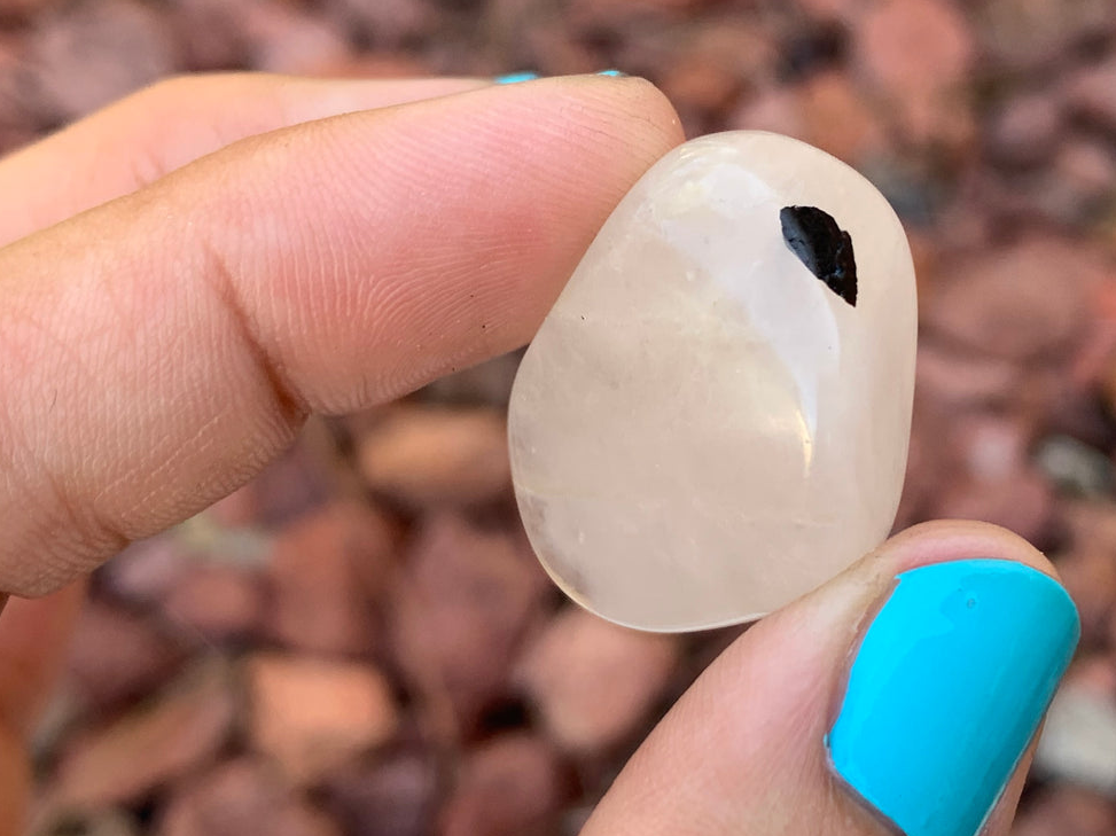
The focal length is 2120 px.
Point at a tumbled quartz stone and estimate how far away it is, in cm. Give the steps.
Location: (722, 391)
Edge pixels: (626, 624), (811, 147)
Size in the image = sqrt((811 - 626)^2 + (624 - 147)^2) = 512 px
True size ≈ 2.5 cm
Depth = focal length * true size / size in the image = 2120 * 2.5 / 512 = 10.4 cm
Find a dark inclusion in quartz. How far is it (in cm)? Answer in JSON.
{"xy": [822, 248], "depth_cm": 10.3}
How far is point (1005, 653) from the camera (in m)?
0.099
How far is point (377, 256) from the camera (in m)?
0.110
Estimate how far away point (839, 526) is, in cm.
10.5
